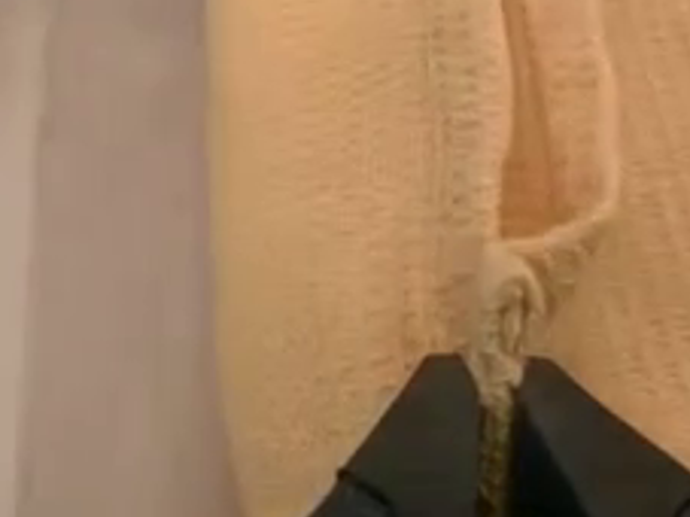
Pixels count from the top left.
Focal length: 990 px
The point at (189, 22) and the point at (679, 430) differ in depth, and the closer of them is the point at (679, 430).
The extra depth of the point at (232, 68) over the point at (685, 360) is 0.030 meters.
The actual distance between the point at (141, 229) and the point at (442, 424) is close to 0.105 meters.
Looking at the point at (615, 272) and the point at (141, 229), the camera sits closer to the point at (615, 272).
